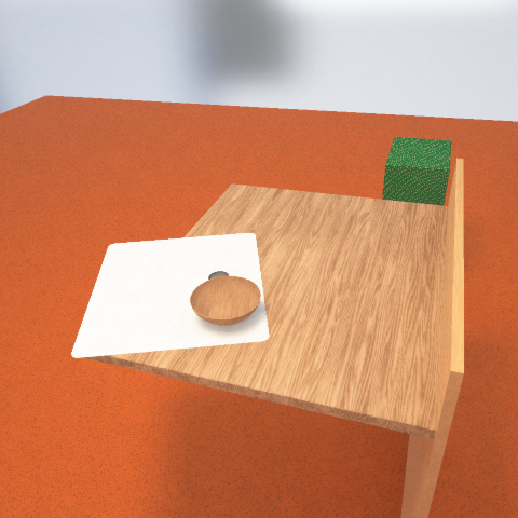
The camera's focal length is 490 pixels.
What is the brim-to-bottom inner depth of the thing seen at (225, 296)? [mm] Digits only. 50
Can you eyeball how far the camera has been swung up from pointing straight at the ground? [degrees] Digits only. 57
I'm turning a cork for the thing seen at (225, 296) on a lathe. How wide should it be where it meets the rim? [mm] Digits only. 161
